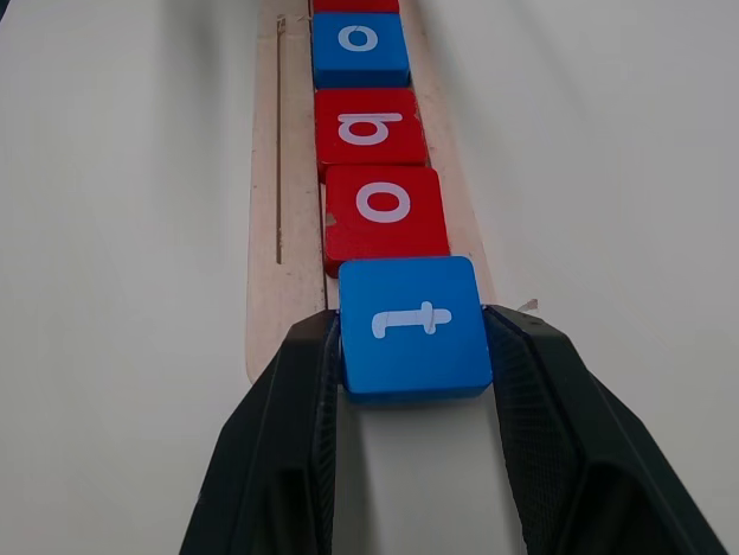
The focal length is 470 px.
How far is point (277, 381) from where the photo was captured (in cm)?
7.1

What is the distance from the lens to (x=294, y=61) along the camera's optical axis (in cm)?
15.2

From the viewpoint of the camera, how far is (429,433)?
0.105 meters

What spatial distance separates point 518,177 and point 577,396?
9.2 centimetres

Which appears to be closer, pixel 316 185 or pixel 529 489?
pixel 529 489

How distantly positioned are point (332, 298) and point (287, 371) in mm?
41

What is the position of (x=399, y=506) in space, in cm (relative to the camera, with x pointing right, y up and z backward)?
(0.6, -4.8, -9.7)

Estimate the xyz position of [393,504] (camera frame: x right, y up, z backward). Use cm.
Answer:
(0.5, -4.7, -9.7)

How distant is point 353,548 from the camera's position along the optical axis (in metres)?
0.093

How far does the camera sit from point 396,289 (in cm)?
9.6

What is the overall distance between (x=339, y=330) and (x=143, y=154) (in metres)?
0.092

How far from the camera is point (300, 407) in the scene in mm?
67

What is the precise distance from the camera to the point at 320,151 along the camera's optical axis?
0.402 feet

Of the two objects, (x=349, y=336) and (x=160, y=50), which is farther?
(x=160, y=50)

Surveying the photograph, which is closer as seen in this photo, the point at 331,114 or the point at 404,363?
the point at 404,363

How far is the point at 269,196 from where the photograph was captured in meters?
0.127

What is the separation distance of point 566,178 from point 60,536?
0.522ft

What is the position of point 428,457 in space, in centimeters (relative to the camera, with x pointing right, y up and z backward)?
(1.3, -3.9, -10.2)

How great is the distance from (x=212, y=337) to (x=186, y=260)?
0.024m

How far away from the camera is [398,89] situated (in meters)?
0.136
